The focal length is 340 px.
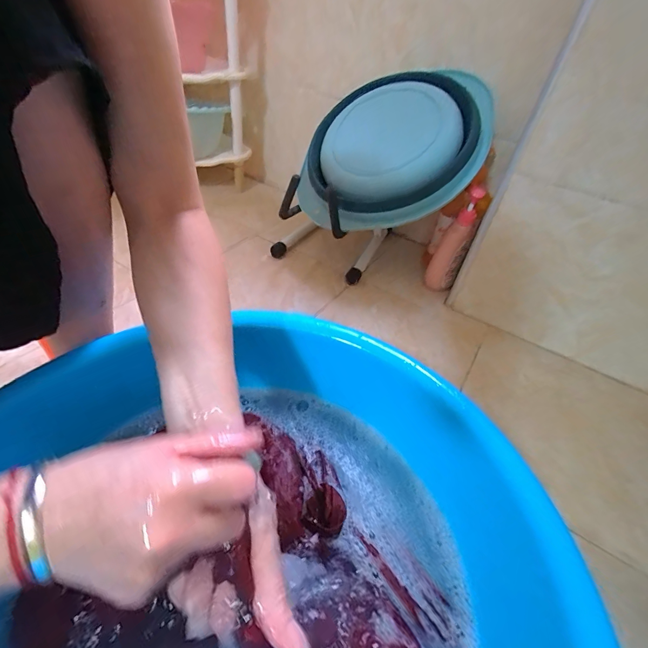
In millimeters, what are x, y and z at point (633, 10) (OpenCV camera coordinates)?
(326, -330, 360)

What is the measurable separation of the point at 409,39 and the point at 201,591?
37.50 inches

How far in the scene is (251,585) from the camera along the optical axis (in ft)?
0.712

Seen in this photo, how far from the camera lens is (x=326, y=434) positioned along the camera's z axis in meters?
0.411

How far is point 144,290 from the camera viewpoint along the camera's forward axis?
0.292 meters

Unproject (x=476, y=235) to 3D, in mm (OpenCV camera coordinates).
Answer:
(297, -173, 665)

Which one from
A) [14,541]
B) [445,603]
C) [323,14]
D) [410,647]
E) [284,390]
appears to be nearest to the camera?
[14,541]

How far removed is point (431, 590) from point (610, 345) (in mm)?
556

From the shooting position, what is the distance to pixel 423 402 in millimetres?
359

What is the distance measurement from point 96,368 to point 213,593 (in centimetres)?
24.0

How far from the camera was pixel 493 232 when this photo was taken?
0.629 meters

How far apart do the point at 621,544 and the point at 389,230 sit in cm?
74.2

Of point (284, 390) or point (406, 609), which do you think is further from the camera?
point (284, 390)

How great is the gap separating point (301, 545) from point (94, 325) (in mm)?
311

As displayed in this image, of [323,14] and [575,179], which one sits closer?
[575,179]

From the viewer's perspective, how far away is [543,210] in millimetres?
536

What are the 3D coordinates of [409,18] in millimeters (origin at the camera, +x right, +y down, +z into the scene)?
(177, -631, 705)

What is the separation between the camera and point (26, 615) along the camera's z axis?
0.898 ft

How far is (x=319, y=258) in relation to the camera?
825 mm

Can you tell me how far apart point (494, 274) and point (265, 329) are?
1.555 feet

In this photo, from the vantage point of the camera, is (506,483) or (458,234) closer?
(506,483)

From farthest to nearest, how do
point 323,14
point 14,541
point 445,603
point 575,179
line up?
point 323,14
point 575,179
point 445,603
point 14,541

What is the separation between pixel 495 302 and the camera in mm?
696
